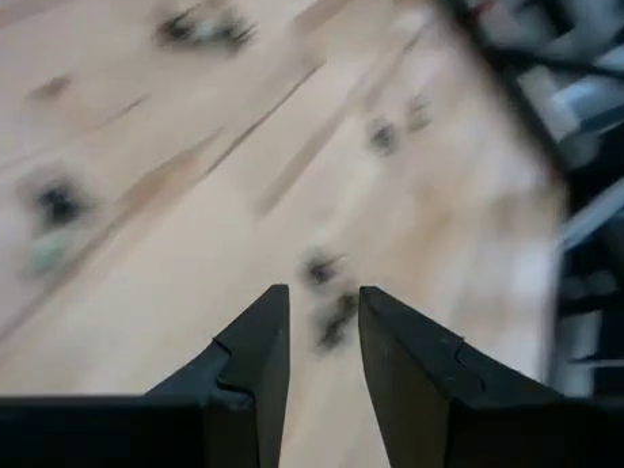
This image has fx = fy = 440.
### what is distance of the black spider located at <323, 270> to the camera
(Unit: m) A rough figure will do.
0.29

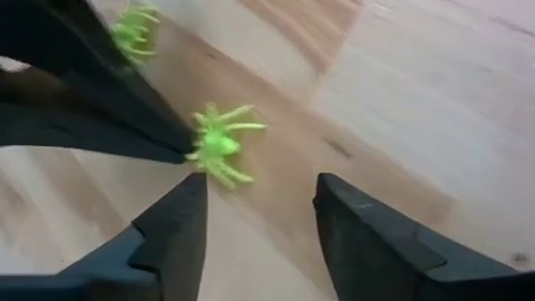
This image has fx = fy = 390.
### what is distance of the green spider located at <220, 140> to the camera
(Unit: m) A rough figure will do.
0.14

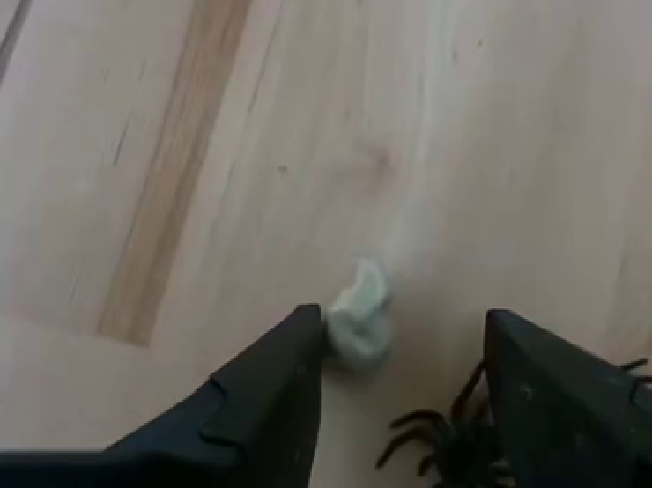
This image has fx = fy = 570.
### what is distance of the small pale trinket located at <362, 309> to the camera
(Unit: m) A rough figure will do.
0.11

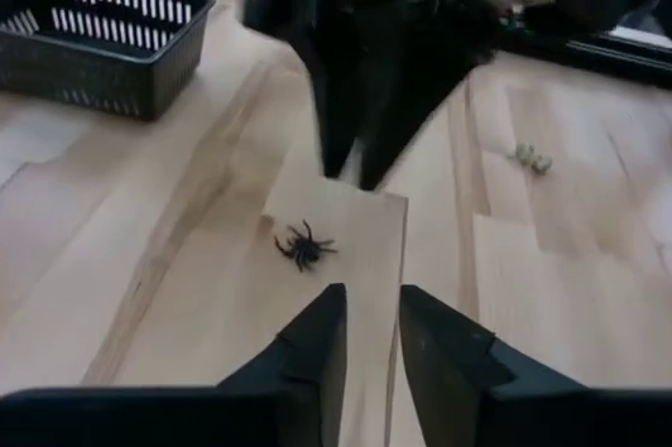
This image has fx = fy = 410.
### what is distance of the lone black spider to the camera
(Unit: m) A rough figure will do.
0.23

